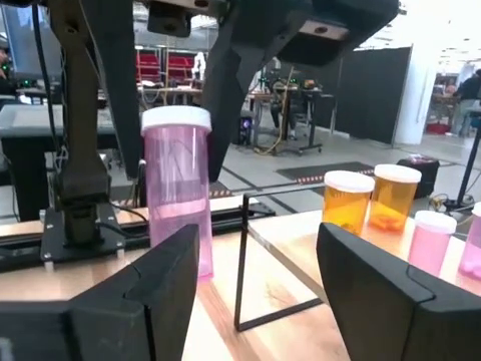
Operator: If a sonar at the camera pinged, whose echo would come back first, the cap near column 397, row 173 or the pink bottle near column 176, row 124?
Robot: the pink bottle
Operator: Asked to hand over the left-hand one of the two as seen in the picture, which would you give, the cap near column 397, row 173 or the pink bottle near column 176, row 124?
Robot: the pink bottle
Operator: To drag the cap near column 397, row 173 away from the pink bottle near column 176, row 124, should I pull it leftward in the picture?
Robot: no
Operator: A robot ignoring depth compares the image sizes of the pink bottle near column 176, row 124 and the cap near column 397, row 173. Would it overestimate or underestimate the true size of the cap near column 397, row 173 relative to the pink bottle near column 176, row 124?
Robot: underestimate
